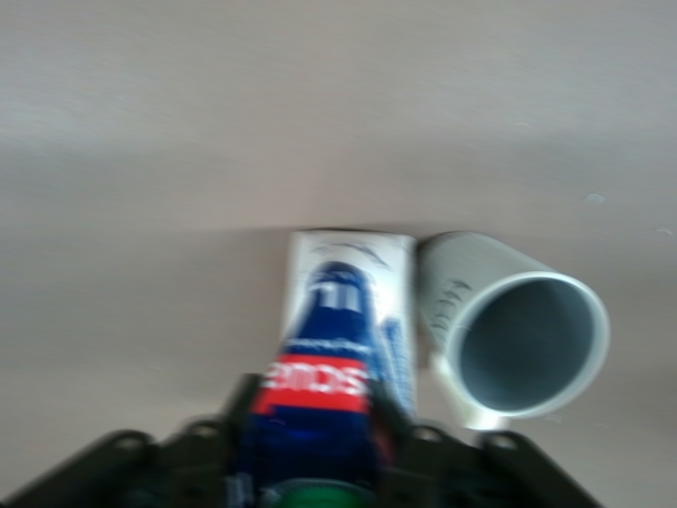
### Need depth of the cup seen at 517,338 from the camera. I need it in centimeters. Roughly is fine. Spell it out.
Twenty-seven centimetres

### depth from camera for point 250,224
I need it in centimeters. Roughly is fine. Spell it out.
Twenty-seven centimetres

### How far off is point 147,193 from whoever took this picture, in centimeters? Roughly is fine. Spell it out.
Twenty-six centimetres

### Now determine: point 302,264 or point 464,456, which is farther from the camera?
Point 302,264

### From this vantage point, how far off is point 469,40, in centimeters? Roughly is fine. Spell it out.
Twenty-five centimetres

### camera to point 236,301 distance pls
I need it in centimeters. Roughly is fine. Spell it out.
Twenty-nine centimetres

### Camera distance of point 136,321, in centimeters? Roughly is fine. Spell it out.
Twenty-nine centimetres

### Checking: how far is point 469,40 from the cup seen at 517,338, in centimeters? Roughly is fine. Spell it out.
Nineteen centimetres

